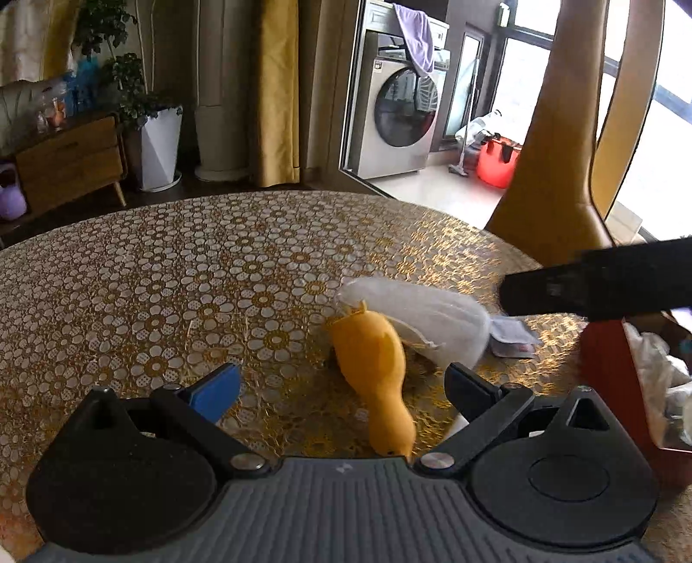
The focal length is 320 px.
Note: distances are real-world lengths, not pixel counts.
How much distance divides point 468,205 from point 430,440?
1726 mm

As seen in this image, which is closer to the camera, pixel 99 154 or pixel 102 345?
pixel 102 345

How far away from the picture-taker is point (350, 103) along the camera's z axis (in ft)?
4.05

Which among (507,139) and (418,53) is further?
(507,139)

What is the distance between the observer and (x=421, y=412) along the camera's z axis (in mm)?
203

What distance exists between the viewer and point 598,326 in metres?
0.24

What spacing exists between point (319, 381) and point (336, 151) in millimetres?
1317

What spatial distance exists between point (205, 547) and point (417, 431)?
18.1 cm

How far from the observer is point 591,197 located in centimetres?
48.7

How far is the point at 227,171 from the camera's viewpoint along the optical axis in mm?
1423

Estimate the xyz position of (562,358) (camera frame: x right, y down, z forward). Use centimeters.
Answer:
(20.4, 6.6, 24.6)

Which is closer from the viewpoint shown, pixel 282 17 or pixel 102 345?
pixel 102 345

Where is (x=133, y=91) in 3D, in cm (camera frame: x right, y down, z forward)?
(-93.1, -87.5, 101.1)

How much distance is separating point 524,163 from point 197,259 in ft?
2.02

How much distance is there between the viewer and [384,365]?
18.4 centimetres

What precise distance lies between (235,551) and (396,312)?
0.20 m

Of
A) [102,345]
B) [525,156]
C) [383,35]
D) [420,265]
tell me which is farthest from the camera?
[383,35]

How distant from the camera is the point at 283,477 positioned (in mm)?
54

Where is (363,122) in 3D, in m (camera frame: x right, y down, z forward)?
(0.097, -0.790, 1.401)

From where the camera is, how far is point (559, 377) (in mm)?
230

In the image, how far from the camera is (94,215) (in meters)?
1.10

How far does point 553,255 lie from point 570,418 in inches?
23.42

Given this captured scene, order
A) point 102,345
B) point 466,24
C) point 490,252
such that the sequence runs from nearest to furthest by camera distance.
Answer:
point 102,345 → point 490,252 → point 466,24
